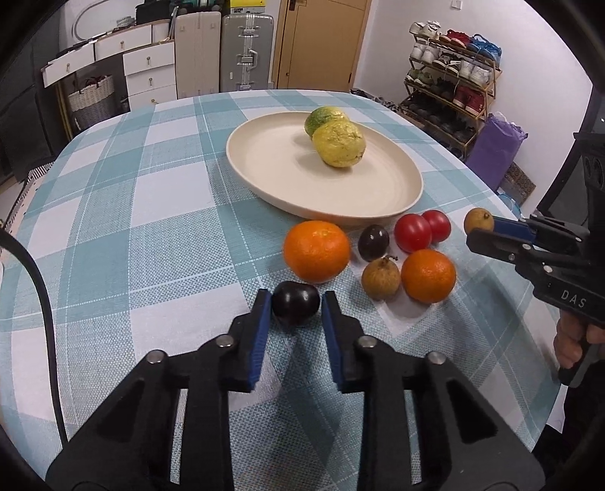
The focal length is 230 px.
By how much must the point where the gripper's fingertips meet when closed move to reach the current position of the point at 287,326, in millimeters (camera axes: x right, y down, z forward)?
(-4, 17, -3)

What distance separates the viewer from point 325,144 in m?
0.207

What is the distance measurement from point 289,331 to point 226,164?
175 mm

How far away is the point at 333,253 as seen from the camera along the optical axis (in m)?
0.130

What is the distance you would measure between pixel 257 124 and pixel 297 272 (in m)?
0.192

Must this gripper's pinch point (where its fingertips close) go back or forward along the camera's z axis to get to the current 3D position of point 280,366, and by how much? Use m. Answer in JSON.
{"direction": "back", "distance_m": 0.019}

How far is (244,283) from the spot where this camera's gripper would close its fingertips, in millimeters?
34

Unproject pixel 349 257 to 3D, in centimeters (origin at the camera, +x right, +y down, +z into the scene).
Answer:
(3.3, 1.3, 13.9)

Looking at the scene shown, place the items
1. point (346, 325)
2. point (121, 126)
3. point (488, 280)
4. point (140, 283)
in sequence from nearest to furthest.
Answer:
point (346, 325)
point (140, 283)
point (488, 280)
point (121, 126)

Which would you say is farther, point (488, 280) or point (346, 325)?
point (488, 280)

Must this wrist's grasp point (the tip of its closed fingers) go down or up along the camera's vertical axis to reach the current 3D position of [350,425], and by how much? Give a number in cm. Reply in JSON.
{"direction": "down", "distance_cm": 6.7}

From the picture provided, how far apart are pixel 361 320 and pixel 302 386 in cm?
5.5

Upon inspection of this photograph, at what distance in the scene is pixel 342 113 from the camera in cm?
23.6

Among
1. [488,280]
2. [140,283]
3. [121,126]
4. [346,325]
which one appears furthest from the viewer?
[121,126]

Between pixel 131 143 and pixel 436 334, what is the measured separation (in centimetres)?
39.6

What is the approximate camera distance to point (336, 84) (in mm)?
2111

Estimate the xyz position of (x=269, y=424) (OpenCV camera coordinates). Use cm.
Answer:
(-1.4, 9.6, 8.9)

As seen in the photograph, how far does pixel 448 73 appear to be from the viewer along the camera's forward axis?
0.992m

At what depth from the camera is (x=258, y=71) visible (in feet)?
4.260

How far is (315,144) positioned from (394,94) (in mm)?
2204

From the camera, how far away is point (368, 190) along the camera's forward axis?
0.217 m

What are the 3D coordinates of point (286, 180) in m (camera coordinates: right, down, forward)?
(-0.009, -0.051, 0.209)

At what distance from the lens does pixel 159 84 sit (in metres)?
1.080

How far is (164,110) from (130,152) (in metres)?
0.154

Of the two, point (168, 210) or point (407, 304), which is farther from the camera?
point (168, 210)

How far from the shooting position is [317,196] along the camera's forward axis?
0.200 metres
